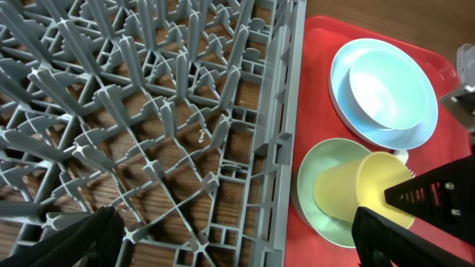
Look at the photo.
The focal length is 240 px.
In image terms, the vertical direction the green bowl located at column 337, row 150 must move to reach the grey rack located at column 75, row 41 is up.
The grey rack located at column 75, row 41 is placed, relative to the green bowl located at column 337, row 150, to the left in this shot.
